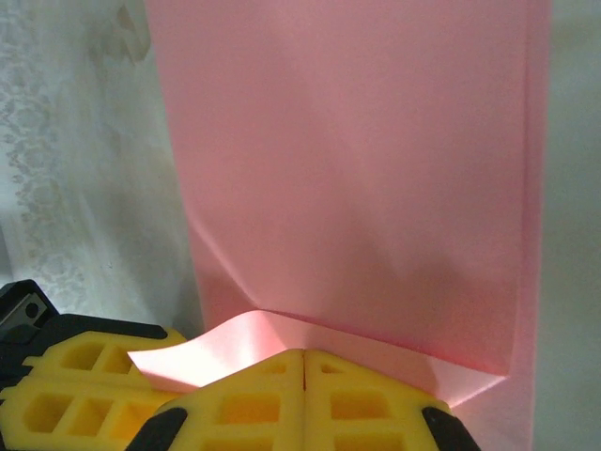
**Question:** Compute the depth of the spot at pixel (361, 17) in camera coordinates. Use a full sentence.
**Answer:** The spot at pixel (361, 17) sits 6.5 cm from the camera.

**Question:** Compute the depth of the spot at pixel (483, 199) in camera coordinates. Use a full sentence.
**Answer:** The spot at pixel (483, 199) sits 5.6 cm from the camera.

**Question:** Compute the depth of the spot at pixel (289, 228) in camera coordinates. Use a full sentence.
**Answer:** The spot at pixel (289, 228) sits 8.9 cm from the camera.

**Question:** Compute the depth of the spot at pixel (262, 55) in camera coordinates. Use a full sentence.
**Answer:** The spot at pixel (262, 55) sits 8.4 cm from the camera.

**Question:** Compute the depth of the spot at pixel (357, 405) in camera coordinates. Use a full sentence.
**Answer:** The spot at pixel (357, 405) sits 7.2 cm from the camera.

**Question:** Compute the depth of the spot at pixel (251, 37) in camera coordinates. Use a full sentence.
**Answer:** The spot at pixel (251, 37) sits 8.6 cm from the camera.

